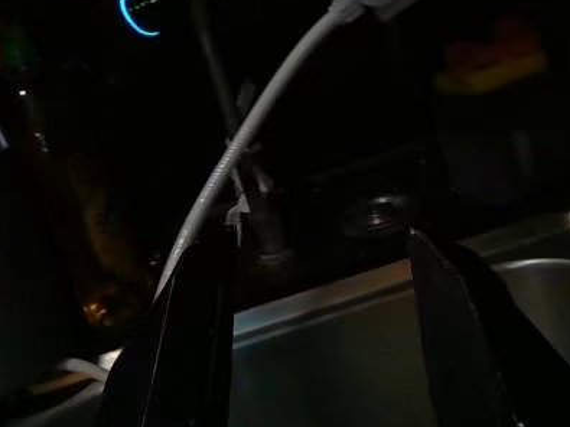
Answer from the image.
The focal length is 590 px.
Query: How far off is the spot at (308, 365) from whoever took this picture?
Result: ~47.1 cm
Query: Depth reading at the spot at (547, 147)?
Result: ~47.8 cm
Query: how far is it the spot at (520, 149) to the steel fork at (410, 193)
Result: I'd need a view that shows the steel fork, and this one doesn't.
